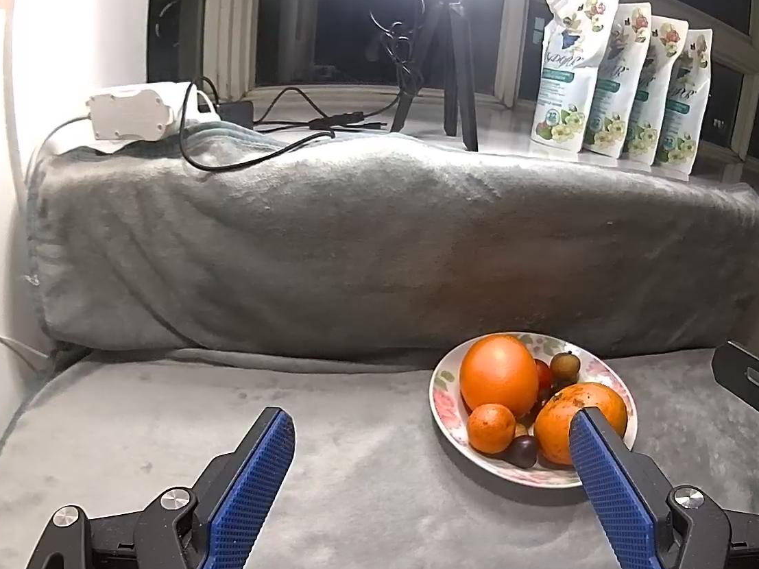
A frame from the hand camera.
Hey, how wide's the small tangerine in centimeters? No need to be exact. 4 centimeters
How far is the dark grape from where the picture was taken in centimeters? No need to be exact. 29 centimeters
So how far is the white adapter at column 131, row 115 from the dark grape at column 523, row 451 in centimeters? No need to be exact. 44 centimeters
